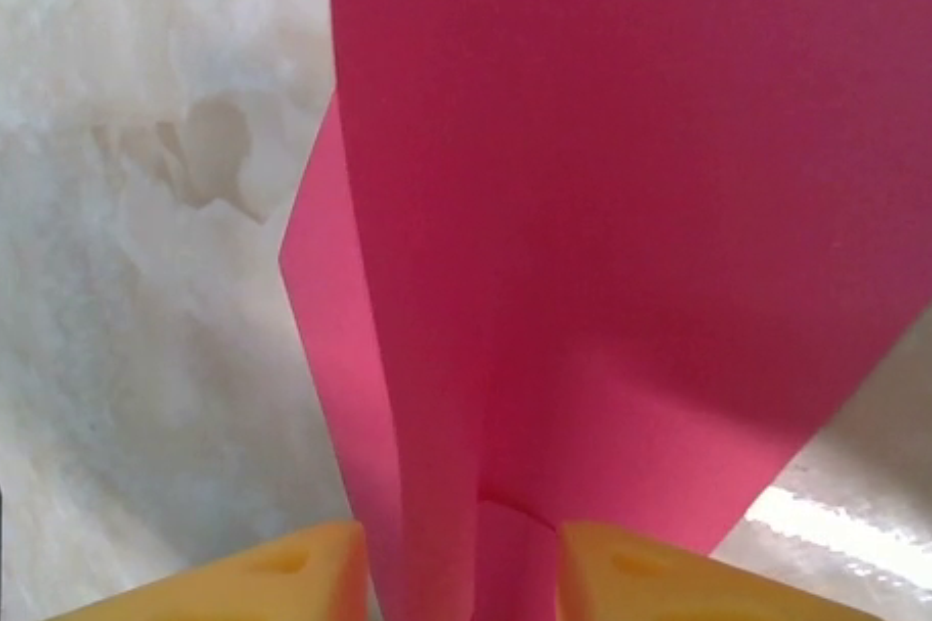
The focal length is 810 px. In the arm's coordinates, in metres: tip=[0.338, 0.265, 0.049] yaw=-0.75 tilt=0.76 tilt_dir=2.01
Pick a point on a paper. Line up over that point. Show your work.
Paper: pixel (622, 227)
Going straight down, the gripper lands at: (614, 463)
Gap right in the image: about 0.000 m
Gap up in the image: about 0.035 m
Image right, in the arm's axes = (cos(yaw), sin(yaw)) = (cos(-0.75), sin(-0.75)) = (0.732, -0.682)
Image up, in the arm's axes = (-sin(yaw), cos(yaw)) = (0.682, 0.732)
Move = gap right * image right + gap up * image up = 0.000 * (0.732, -0.682) + 0.035 * (0.682, 0.732) = (0.024, 0.026) m
Target = tip + move = (0.338, 0.265) + (0.024, 0.026) = (0.362, 0.291) m
Distance to move = sqrt(0.024^2 + 0.026^2) = 0.035 m
Lined up already (within 0.02 m)? 0.035 >= 0.02, so no
